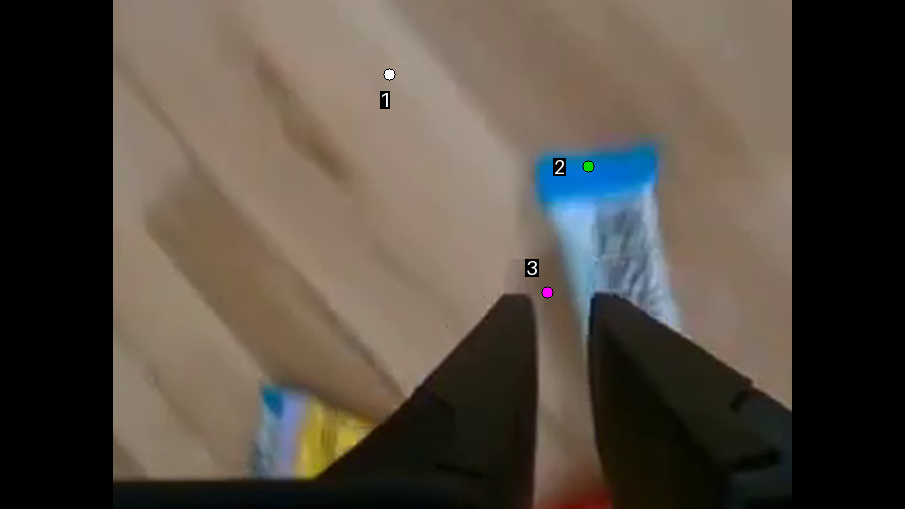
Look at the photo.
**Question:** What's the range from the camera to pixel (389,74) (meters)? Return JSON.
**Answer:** {"answer_m": 0.223}

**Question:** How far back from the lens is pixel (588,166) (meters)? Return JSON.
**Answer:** {"answer_m": 0.204}

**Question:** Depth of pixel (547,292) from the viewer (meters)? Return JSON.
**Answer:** {"answer_m": 0.226}

